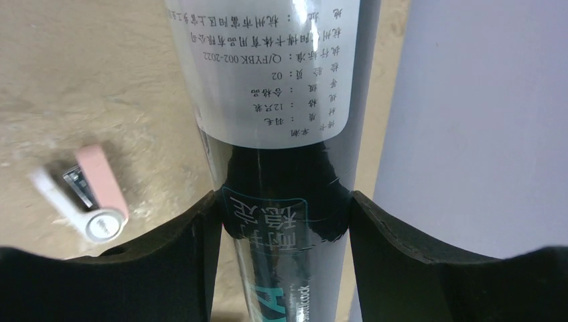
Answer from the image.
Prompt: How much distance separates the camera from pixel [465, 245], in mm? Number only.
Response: 375

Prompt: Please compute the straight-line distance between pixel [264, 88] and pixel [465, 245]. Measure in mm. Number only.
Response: 398

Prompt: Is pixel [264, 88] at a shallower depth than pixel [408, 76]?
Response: Yes

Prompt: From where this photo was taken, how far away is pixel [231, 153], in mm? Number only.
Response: 94

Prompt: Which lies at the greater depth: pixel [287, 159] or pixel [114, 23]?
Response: pixel [114, 23]

